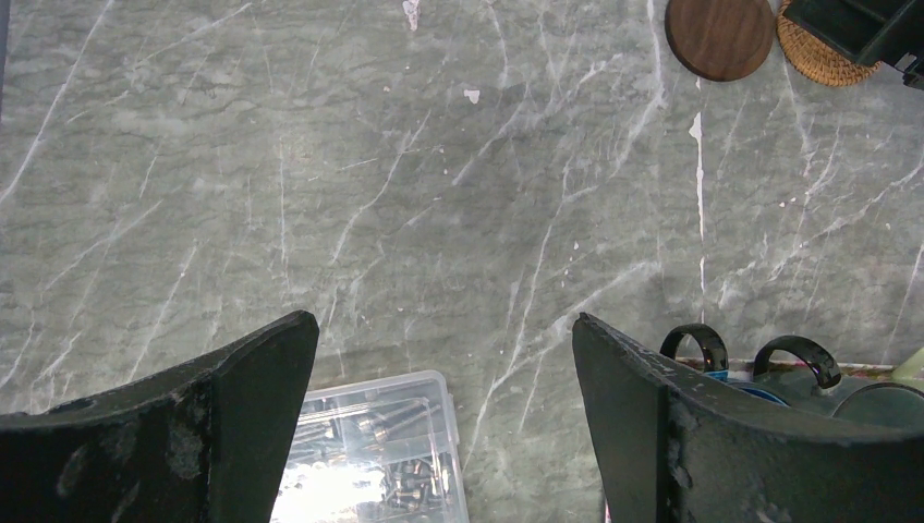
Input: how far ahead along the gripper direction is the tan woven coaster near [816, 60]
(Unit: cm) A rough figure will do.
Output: Still 29 cm.
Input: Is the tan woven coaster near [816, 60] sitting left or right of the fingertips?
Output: Right, judging by the image.
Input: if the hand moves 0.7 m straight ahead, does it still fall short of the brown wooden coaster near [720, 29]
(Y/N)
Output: N
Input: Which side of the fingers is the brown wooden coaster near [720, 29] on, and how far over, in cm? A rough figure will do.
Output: About 21 cm right, I think.
